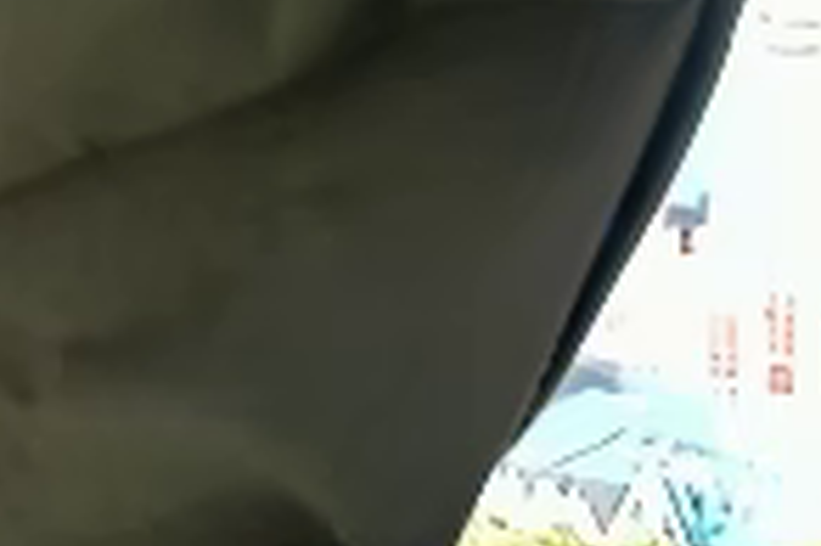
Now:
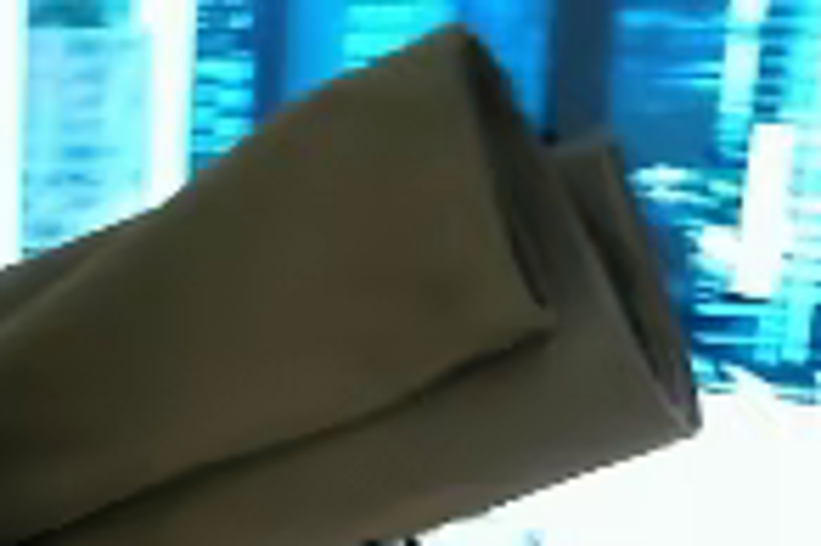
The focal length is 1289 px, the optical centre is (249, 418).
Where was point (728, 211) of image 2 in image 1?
out of view
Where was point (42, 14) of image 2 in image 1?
out of view
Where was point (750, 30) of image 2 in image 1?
out of view
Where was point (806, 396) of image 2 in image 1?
out of view
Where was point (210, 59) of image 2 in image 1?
out of view
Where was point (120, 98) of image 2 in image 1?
out of view
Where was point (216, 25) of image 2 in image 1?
out of view
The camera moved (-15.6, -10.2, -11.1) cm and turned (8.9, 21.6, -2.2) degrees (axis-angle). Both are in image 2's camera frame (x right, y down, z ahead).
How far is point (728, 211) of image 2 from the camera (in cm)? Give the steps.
Match in image 1: out of view, so can't triangulate
Depth by eye ≈ 35.8 cm
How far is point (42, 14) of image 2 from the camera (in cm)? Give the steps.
Match in image 1: out of view, so can't triangulate
Depth by eye ≈ 40.2 cm
